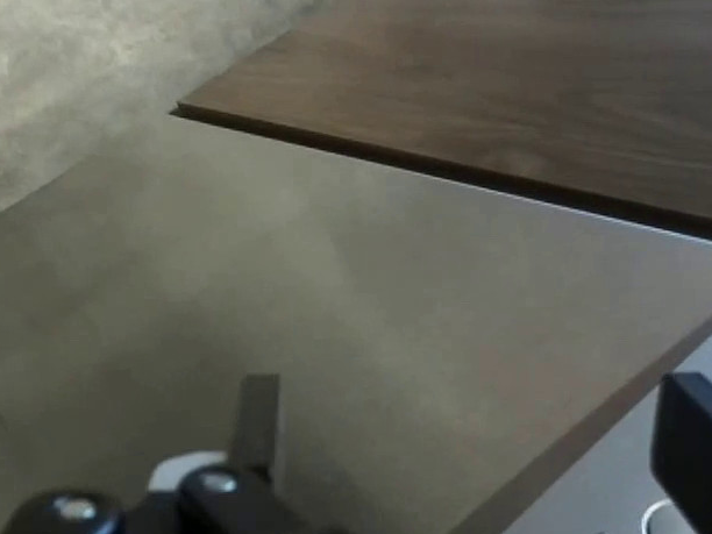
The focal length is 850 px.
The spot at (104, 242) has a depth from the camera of 62.2 cm.
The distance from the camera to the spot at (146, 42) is 93.3 cm.
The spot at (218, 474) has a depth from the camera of 12.0 cm.
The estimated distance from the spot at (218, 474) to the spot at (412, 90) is 52.5 cm.
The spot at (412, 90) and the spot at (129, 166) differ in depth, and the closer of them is the spot at (412, 90).
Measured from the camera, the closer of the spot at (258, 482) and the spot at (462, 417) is the spot at (258, 482).
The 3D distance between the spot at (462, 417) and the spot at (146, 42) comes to 70.8 cm.
